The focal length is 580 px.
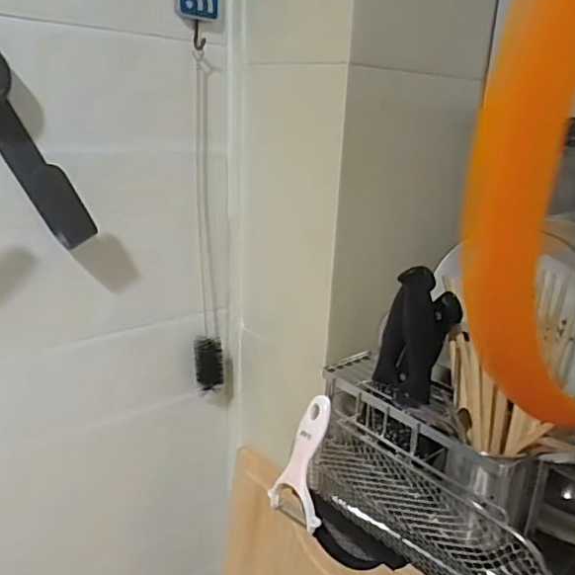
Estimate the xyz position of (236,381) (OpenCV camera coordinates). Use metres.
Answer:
(-0.065, 0.123, 0.743)

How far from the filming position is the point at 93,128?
0.570 m

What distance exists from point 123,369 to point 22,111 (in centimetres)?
28.4

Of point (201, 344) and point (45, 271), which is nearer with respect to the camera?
point (45, 271)

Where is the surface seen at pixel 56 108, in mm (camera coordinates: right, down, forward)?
(-208, -161, 542)

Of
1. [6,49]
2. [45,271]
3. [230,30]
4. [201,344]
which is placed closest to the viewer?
[6,49]

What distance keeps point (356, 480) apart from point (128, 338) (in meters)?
0.291

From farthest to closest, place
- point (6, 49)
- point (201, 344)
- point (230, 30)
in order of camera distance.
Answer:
point (201, 344), point (230, 30), point (6, 49)

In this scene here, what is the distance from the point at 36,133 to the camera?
53.3cm

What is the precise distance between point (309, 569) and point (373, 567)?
0.099 meters

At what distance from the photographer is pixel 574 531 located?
2.257 feet

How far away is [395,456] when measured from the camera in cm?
49.6

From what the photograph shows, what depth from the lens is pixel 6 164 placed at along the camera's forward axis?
1.716 feet

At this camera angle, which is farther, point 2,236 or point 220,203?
point 220,203

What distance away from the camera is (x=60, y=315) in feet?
1.903

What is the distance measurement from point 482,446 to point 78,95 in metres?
0.481

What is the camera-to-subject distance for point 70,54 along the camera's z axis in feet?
1.777

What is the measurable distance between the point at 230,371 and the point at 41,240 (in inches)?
11.38

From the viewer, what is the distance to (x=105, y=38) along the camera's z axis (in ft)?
1.829

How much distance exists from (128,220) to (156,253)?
0.046 meters

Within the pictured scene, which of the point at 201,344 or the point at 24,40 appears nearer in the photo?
the point at 24,40

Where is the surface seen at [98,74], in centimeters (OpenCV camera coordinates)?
(-17.6, -19.8, 56.1)

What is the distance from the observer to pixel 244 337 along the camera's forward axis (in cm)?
71.5
